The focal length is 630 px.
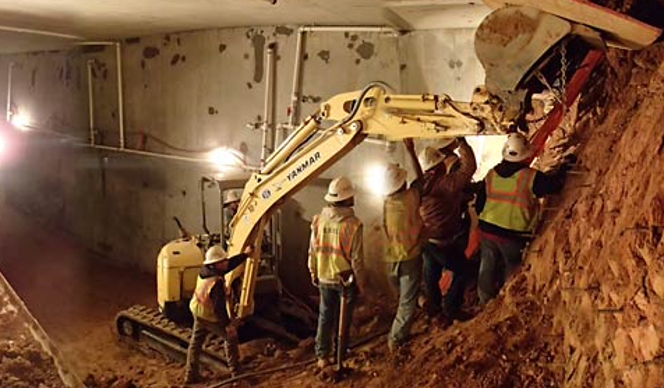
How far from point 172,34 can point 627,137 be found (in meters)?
9.10

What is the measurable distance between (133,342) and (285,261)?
259 cm

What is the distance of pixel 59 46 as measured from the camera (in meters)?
13.7

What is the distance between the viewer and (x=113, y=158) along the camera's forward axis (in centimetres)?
1325

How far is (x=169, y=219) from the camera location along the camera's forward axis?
12.0 meters

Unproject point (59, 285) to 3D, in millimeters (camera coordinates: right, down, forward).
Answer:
(-5225, 1750, 11934)

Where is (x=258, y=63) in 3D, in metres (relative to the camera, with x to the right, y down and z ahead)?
(-1.20, -2.14, 10.23)

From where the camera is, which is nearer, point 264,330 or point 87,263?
point 264,330

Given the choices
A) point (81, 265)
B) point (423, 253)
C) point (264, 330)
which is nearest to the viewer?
point (423, 253)

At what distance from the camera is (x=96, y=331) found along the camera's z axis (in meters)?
9.81

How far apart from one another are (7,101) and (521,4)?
16.6 meters

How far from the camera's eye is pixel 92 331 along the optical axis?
9835mm

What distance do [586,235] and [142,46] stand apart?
995cm

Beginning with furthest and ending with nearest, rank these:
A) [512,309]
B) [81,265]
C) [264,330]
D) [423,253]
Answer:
[81,265] → [264,330] → [423,253] → [512,309]

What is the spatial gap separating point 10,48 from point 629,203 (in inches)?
586

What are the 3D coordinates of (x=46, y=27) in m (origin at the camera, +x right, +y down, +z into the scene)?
(-4.81, -2.81, 10.48)

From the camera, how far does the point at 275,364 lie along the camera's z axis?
7.24 meters

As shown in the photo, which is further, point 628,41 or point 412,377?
point 412,377

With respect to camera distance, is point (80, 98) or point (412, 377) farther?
point (80, 98)

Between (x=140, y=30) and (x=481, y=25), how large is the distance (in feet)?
26.5

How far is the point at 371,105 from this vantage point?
5610mm

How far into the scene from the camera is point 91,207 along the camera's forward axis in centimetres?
1410

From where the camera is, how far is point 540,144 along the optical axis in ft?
19.0
